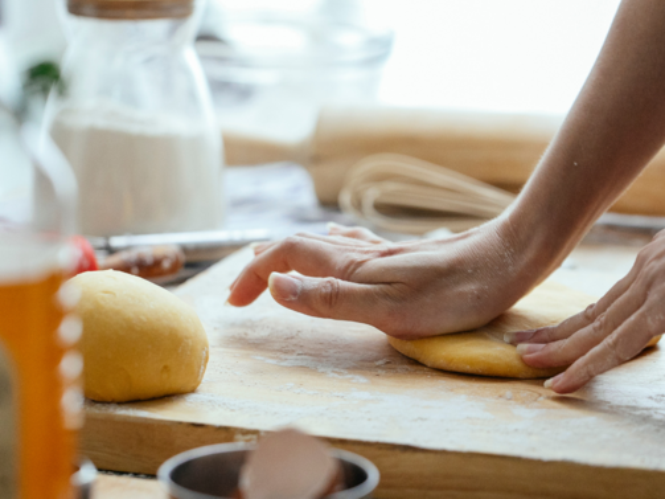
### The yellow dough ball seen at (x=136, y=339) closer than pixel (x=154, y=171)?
yes

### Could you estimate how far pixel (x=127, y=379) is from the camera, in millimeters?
601 mm from the camera.

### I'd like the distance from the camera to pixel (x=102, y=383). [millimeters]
598 mm from the camera.

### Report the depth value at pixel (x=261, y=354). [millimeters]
693 mm.

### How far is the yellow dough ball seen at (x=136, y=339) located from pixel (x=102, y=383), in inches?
It's about 1.1 in.

